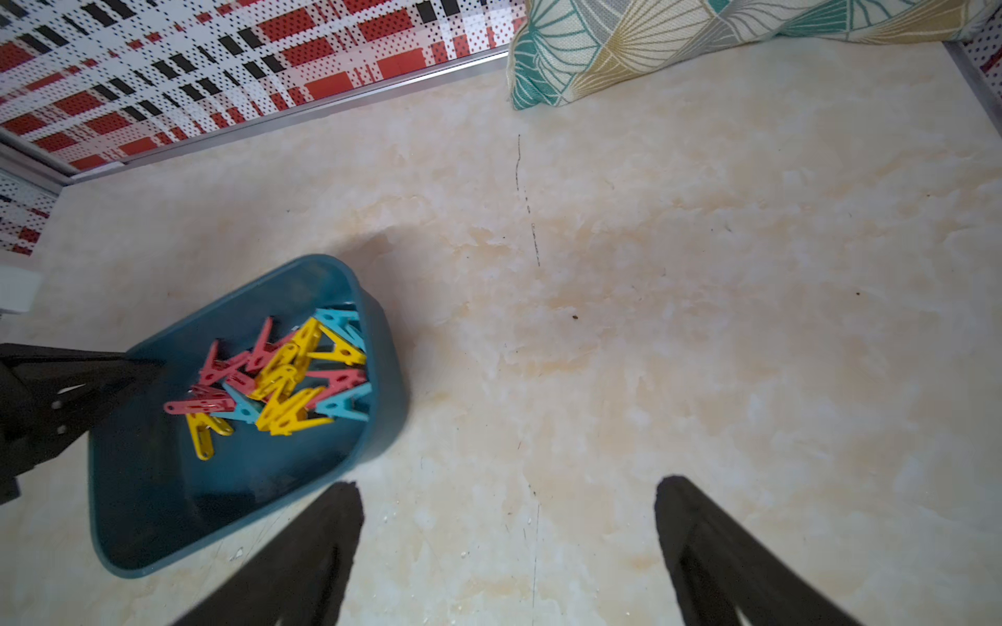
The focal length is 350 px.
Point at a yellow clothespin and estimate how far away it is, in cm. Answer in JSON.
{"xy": [203, 422], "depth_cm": 33.4}
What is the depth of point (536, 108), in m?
0.377
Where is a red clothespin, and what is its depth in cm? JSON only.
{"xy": [342, 379], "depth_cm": 30.7}
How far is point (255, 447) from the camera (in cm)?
32.5
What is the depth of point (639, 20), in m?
0.265
